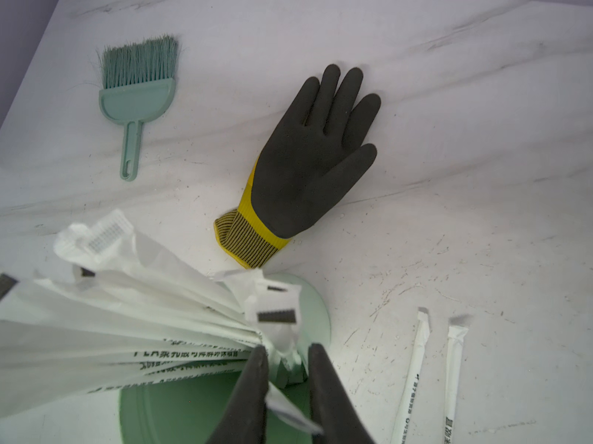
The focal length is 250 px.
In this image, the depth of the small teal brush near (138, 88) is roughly 338 mm.
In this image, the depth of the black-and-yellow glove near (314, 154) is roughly 271 mm.
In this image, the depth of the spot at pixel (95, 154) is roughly 343 mm.
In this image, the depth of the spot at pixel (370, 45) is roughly 300 mm.
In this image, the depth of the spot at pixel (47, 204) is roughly 345 mm.
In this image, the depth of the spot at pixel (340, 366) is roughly 256 mm.
